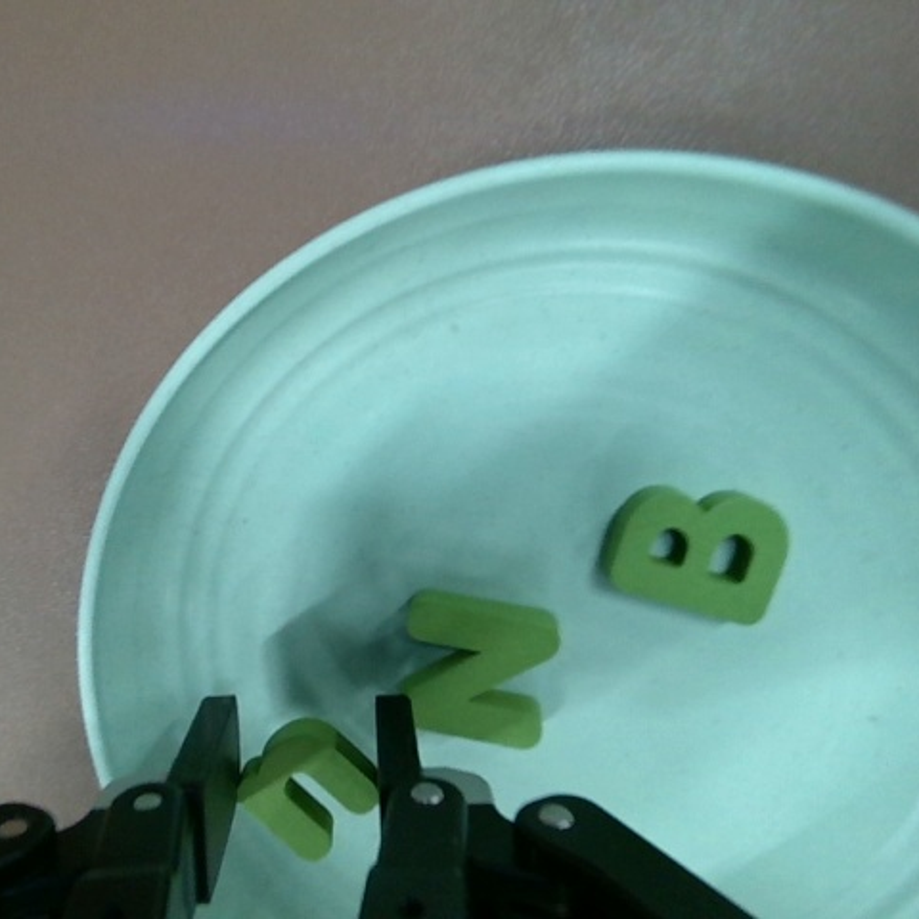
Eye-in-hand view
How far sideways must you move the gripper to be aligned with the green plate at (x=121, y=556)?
4.0 cm left
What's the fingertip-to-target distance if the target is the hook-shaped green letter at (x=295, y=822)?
approximately 1.8 cm
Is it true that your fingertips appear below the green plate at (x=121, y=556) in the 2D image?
yes
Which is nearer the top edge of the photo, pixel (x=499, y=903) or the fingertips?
the fingertips
